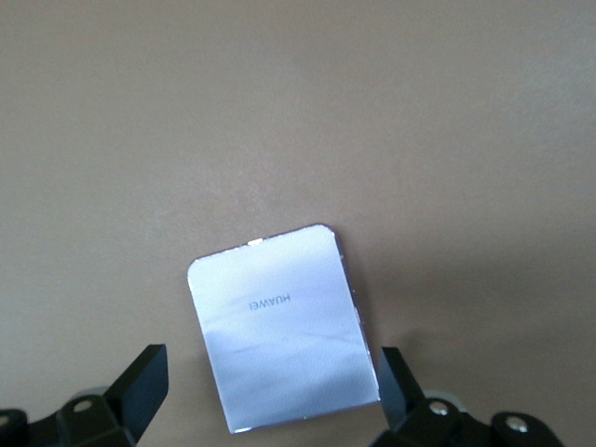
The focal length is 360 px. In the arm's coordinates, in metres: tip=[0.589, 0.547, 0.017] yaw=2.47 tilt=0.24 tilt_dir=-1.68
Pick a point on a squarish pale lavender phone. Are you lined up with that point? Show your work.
Squarish pale lavender phone: pixel (280, 326)
Going straight down, the gripper lands at: (279, 352)
Gap right in the image ~ 0.001 m
Gap up in the image ~ 0.012 m
Image right, in the arm's axes = (cos(yaw), sin(yaw)) = (cos(2.47), sin(2.47)) = (-0.783, 0.622)
Image up, in the arm's axes = (-sin(yaw), cos(yaw)) = (-0.622, -0.783)
Move = gap right * image right + gap up * image up = 0.001 * (-0.783, 0.622) + 0.012 * (-0.622, -0.783) = (-0.008, -0.009) m
Target = tip + move = (0.589, 0.547) + (-0.008, -0.009) = (0.581, 0.538) m
Length of the move = sqrt((-0.008)**2 + (-0.009)**2) = 0.012 m
Lined up (within 0.02 m)? 0.012 < 0.02, so yes
